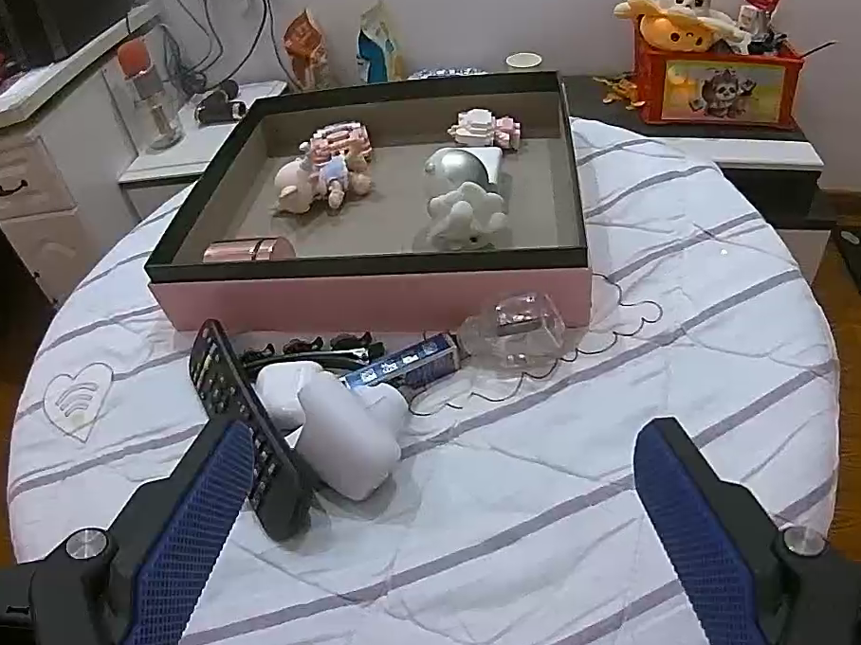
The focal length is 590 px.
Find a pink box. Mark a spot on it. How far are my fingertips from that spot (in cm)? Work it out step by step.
Where the fingertips would meet: pixel (444, 434), depth ≈ 12.9 cm
Pink box: pixel (364, 267), depth ≈ 32.7 cm
Forward = object depth − fingertip depth = 32.7 − 12.9 = 19.8 cm
Right of the fingertips ≈ -4.3 cm
Down from the fingertips ≈ -4.0 cm
Distance = √(forward² + right² + down²) = √(19.8² + (-4.3)² + (-4.0)²) = 20.7 cm
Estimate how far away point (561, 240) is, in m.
0.393
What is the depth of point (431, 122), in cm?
50.8
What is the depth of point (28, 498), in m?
0.288
